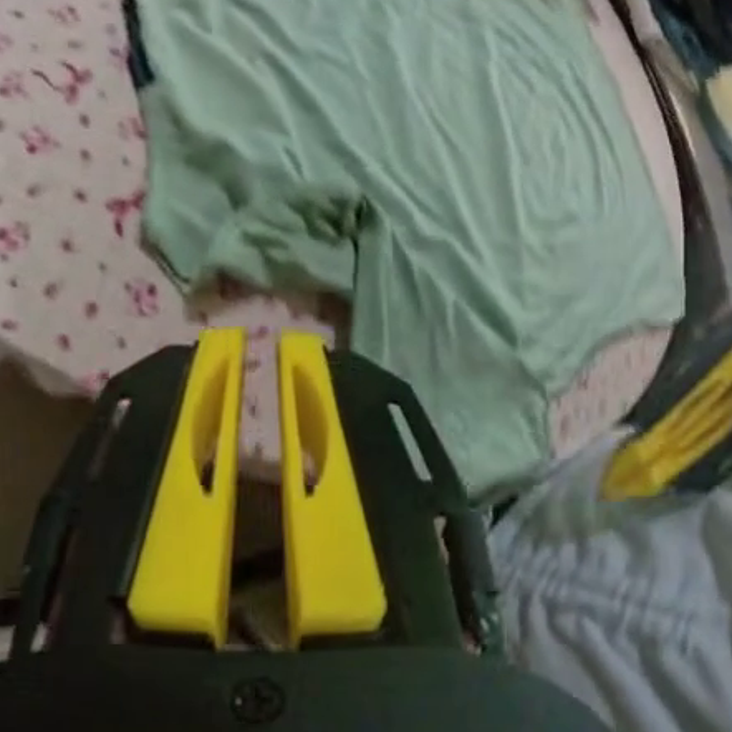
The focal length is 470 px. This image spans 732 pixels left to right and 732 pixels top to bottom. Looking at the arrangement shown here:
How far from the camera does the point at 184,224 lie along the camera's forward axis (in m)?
0.241

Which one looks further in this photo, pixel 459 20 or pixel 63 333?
pixel 459 20

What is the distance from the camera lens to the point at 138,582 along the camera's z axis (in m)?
0.060

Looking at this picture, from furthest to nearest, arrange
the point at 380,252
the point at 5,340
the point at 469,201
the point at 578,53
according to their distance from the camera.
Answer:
the point at 578,53 → the point at 469,201 → the point at 380,252 → the point at 5,340

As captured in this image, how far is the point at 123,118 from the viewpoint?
0.223 metres

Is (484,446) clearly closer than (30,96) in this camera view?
No

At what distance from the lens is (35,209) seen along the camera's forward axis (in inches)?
7.61

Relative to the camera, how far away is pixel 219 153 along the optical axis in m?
0.256

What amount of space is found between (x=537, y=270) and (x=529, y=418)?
139mm

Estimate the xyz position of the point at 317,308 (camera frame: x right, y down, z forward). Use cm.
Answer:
(-3.0, -3.6, 28.9)

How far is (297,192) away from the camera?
0.287m

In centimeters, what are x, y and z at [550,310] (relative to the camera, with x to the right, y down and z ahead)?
(18.0, -5.1, 43.9)

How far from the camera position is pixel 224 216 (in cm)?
25.5

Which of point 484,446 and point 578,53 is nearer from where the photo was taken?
point 484,446

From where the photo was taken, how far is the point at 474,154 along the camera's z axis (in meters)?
0.399

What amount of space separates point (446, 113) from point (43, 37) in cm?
33.1

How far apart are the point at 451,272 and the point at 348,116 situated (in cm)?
14.3

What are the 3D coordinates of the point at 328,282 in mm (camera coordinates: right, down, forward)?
(-23, -54, 295)

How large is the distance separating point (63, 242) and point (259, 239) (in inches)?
4.51

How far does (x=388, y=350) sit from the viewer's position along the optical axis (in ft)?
1.039

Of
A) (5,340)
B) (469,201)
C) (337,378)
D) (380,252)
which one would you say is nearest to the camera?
(337,378)

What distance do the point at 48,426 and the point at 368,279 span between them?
0.959 metres

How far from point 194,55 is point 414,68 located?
0.681ft
